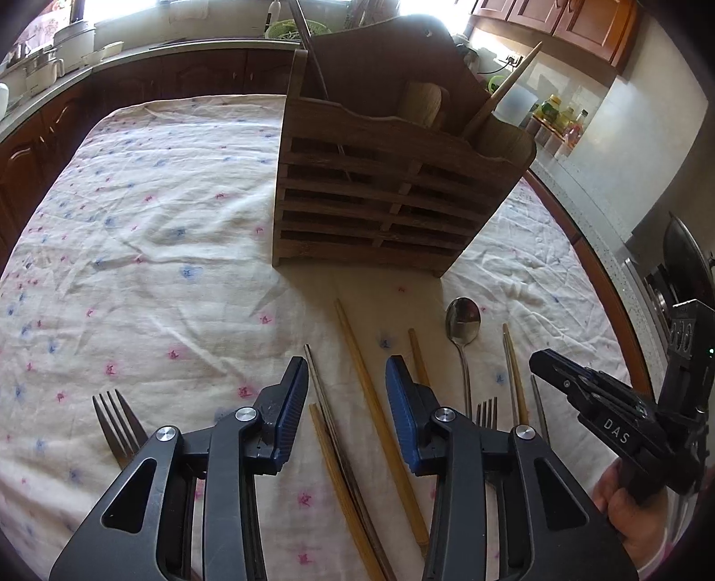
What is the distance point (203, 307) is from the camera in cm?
15.5

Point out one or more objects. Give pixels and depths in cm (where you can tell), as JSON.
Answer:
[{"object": "fork", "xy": [117, 425]}, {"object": "metal spoon", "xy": [463, 322], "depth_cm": 18.7}, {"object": "wooden slatted utensil holder", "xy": [380, 197], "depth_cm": 15.0}]

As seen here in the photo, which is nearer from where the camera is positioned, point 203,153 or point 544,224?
point 203,153

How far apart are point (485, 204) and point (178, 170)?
0.894 ft

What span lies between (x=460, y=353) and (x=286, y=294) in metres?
0.130

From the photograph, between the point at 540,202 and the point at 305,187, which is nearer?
the point at 305,187

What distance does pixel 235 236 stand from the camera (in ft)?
0.629

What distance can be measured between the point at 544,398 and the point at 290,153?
0.265m

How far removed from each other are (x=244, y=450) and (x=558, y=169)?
91.5 cm

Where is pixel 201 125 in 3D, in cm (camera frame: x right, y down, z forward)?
(-18.6, -21.8, 27.5)

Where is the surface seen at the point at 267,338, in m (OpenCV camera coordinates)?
(-0.045, 0.027, 0.157)

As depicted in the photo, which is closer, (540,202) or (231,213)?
(231,213)

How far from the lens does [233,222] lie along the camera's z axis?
7.82 inches

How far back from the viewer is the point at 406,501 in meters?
0.121

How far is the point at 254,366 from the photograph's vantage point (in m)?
0.145

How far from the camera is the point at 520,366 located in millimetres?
195

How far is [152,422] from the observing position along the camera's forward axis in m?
0.109

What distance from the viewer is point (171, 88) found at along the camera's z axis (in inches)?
27.57
